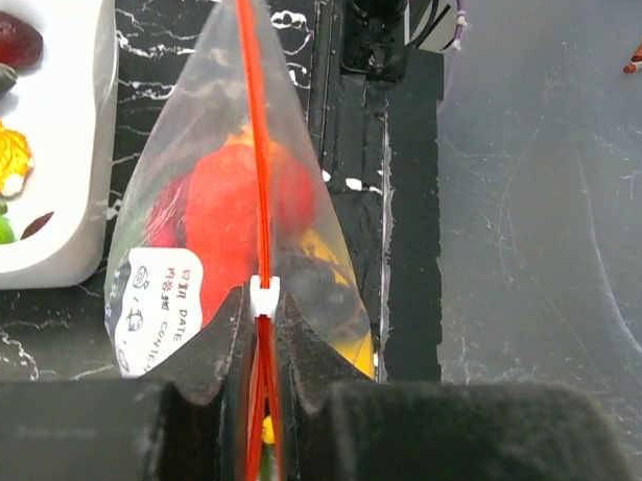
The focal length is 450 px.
Q: Report the depth value at the surface at (340,214).
A: 17.1 in
Q: Estimate the camera's range to the surface at (440,415).
A: 1.3 in
Q: Check whether the distance from the camera to the surface at (510,369) exceeds 34 in.
A: No
Q: I'd like the distance from the camera to the surface at (540,412).
A: 1.4 in
Q: I need to know: is the surface at (473,371) nearer the camera than the surface at (493,183) is?
A: Yes
